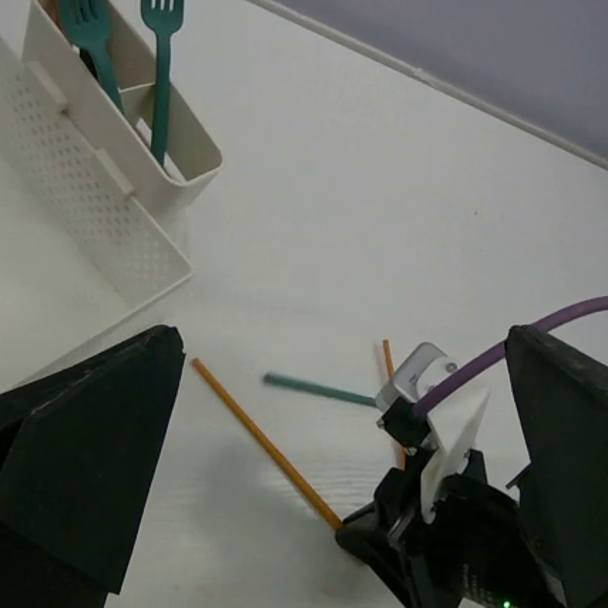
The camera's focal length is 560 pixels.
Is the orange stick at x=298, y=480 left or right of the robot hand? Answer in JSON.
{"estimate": "left"}
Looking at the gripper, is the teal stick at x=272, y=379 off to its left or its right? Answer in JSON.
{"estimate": "left"}
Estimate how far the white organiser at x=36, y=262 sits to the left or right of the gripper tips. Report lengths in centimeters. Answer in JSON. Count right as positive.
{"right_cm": -20.7}
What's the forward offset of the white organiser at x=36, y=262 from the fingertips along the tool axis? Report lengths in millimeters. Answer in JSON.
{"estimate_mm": 152}
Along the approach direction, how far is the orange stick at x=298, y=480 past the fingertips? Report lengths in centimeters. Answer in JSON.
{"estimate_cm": 5.1}
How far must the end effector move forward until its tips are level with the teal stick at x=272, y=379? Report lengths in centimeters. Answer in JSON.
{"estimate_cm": 11.9}
